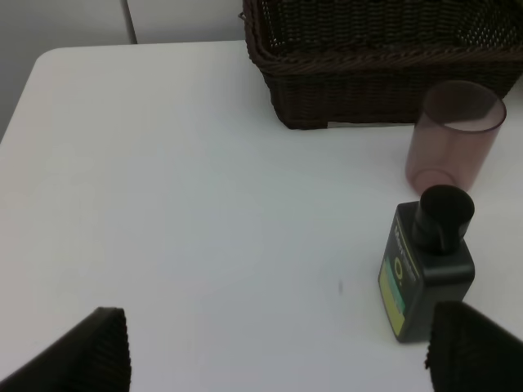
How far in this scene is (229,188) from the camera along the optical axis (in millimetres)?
495

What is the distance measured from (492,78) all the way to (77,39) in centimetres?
53.9

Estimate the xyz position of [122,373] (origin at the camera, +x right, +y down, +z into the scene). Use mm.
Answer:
(-30, 39, 107)

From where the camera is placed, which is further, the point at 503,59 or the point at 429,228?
the point at 503,59

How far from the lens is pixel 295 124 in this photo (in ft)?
1.77

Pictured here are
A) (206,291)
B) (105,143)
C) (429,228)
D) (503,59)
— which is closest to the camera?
(429,228)

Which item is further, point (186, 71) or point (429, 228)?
point (186, 71)

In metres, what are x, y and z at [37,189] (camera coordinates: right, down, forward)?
(-0.222, -0.005, 0.500)

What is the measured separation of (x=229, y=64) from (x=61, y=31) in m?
0.25

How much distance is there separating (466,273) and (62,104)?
18.83 inches

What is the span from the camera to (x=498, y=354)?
0.293 ft

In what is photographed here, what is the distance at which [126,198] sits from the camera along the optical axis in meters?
0.49

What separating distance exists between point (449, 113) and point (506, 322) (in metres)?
0.18

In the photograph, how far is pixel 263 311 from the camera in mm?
406

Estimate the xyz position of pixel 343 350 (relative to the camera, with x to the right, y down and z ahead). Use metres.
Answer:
(0.064, 0.121, 0.384)

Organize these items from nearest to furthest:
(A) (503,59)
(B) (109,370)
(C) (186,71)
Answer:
(B) (109,370) < (A) (503,59) < (C) (186,71)

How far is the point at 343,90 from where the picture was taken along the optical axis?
49.5 cm

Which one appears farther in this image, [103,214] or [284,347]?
[103,214]

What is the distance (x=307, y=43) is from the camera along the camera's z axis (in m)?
0.64

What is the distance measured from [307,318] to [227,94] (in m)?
0.30

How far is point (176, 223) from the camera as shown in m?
0.47

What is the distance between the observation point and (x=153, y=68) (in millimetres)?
629

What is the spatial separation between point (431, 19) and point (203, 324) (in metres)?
0.47
